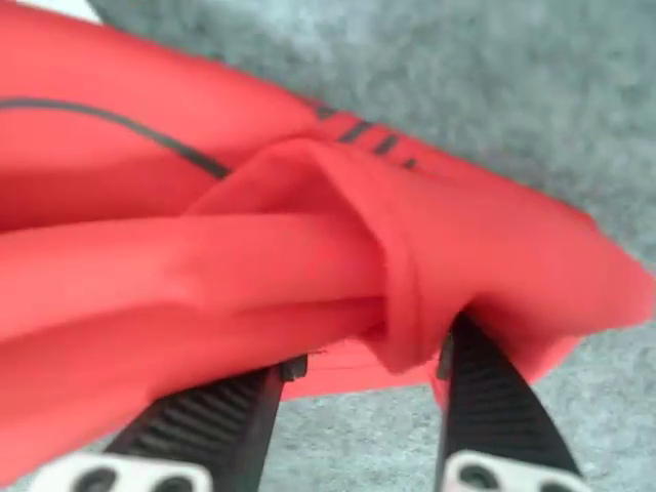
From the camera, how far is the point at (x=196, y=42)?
9.1 cm
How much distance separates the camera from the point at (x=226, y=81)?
8.8 cm
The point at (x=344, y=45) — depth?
9.3 cm
